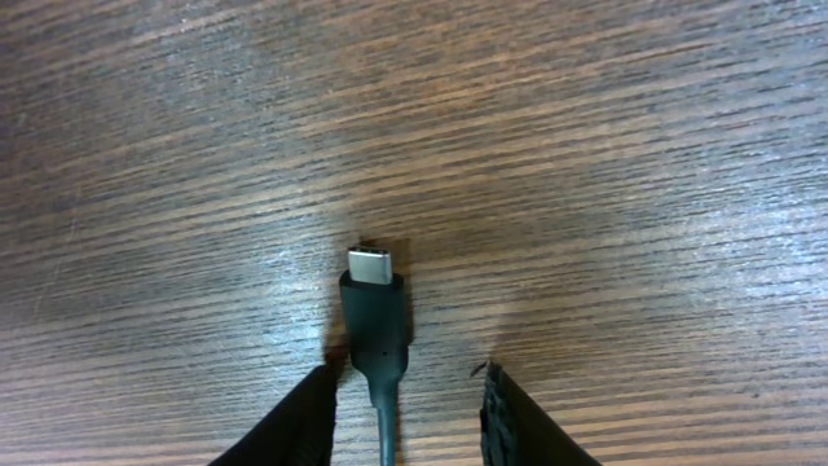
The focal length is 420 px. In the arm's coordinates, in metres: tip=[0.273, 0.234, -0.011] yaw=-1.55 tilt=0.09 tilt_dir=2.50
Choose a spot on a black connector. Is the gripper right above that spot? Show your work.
Black connector: pixel (371, 291)
Going straight down, the gripper lands at: (409, 378)
Offset right in the picture ≈ -0.007 m
Offset up in the picture ≈ 0.028 m
Picture right, in the arm's axes = (cos(yaw), sin(yaw)) = (cos(-1.55), sin(-1.55)) = (0.021, -1.000)
Picture up, in the arm's axes = (-sin(yaw), cos(yaw)) = (1.000, 0.021)
Move = offset right * picture right + offset up * picture up = -0.007 * (0.021, -1.000) + 0.028 * (1.000, 0.021) = (0.028, 0.008) m
New position = tip + move = (0.273, 0.234) + (0.028, 0.008) = (0.301, 0.242) m
Length of the move = sqrt(0.028^2 + 0.008^2) = 0.029 m
Lined up (within 0.02 m)? 0.029 >= 0.02, so no
